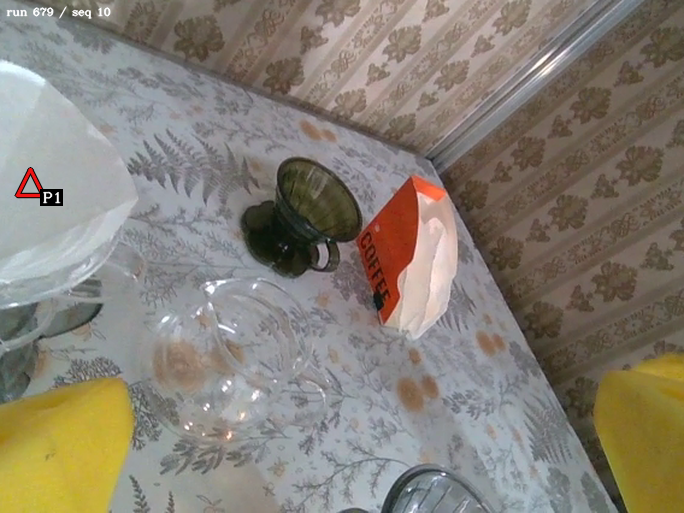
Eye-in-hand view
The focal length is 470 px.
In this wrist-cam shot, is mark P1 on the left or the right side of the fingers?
left

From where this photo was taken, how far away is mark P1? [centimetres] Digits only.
21

